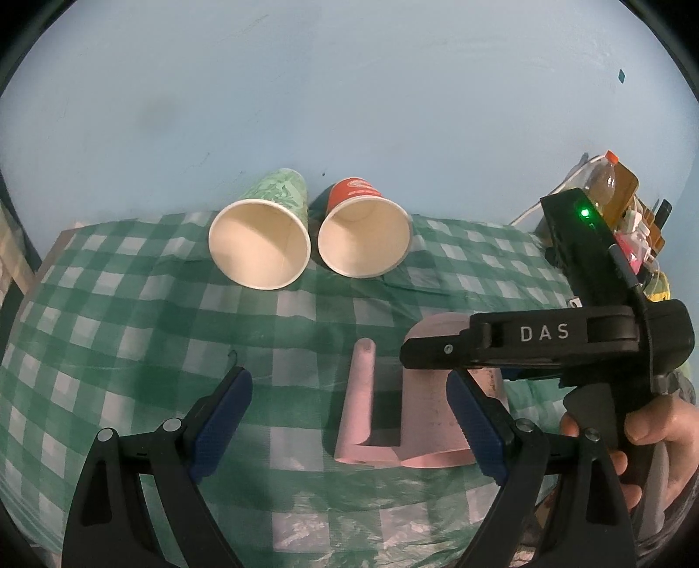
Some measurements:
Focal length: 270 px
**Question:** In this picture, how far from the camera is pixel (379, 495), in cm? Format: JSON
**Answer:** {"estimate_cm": 14.1}

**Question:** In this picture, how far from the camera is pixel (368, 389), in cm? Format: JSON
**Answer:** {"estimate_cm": 18.1}

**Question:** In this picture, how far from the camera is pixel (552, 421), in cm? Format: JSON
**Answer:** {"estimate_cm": 19.3}

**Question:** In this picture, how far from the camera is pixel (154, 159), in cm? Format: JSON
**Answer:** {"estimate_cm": 22.8}

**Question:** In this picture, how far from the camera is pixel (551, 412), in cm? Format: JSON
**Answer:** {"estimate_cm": 20.0}

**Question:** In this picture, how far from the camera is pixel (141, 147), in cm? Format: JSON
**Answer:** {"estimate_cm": 21.0}

